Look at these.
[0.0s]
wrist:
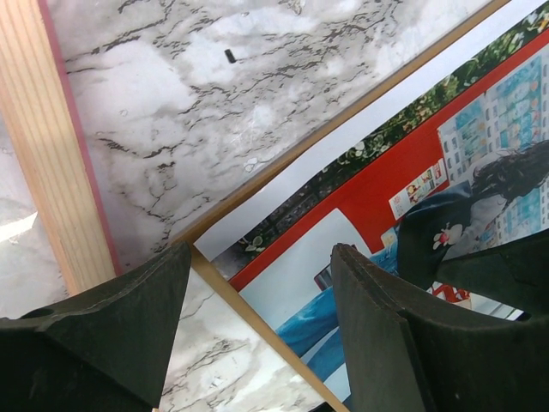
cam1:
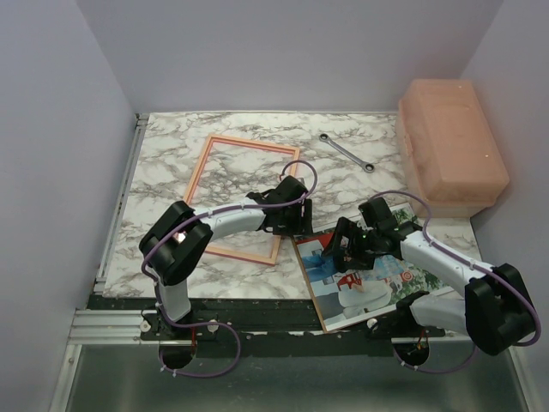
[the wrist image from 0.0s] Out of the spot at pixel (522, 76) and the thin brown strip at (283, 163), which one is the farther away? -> the spot at pixel (522, 76)
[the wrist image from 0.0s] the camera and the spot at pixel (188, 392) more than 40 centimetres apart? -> no
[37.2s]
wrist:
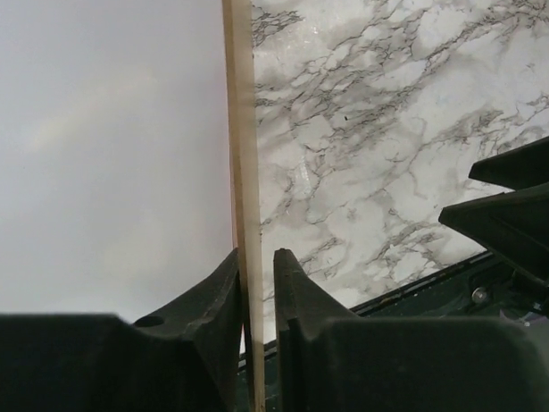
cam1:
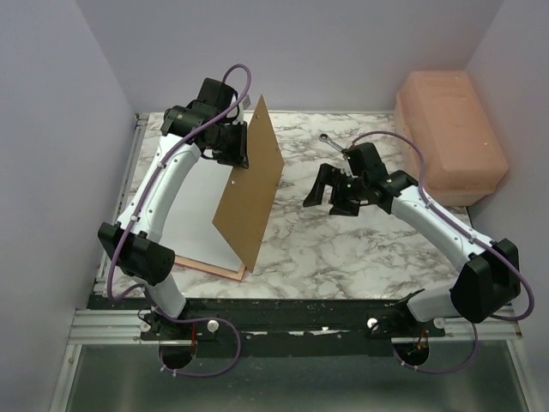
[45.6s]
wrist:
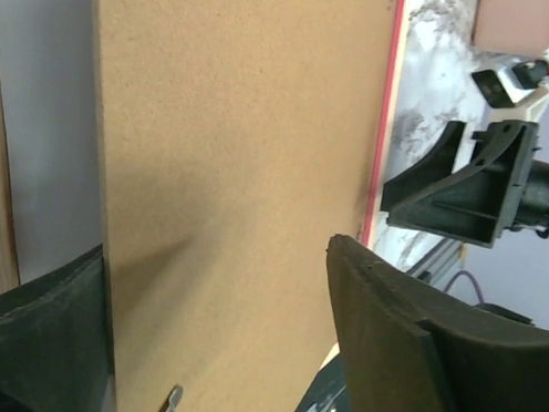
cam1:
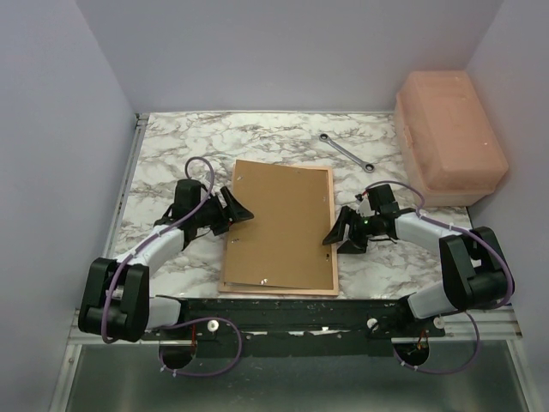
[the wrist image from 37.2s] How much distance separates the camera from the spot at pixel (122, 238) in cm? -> 38.3 centimetres
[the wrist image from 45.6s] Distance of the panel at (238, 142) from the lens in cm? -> 16.9 centimetres
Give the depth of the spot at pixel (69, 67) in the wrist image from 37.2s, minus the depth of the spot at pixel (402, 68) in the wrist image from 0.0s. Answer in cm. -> 15.7 centimetres
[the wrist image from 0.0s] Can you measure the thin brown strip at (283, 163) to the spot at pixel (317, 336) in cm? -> 12.2 centimetres
